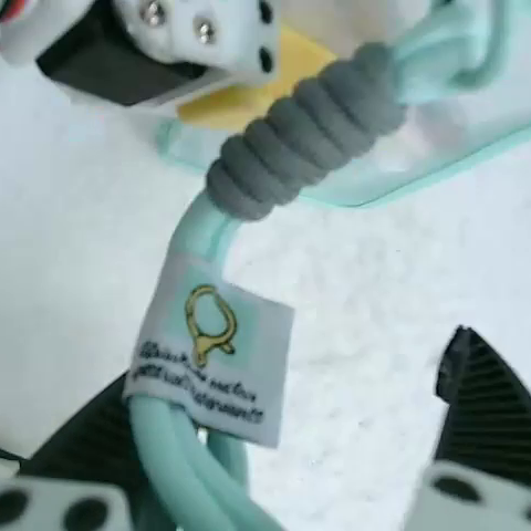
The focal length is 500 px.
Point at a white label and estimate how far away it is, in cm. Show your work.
Position in the image: (209, 354)
Edge pixels: (197, 421), (241, 289)
Size in pixels = √((241 - 197)² + (421 - 289)²) = 139 px
Actual size ≈ 2.9 cm
Depth = focal length · actual size / size in pixels = 500 · 2.9 / 139 = 10.4 cm
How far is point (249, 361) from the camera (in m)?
0.11
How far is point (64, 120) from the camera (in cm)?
25.7
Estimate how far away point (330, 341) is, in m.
0.31
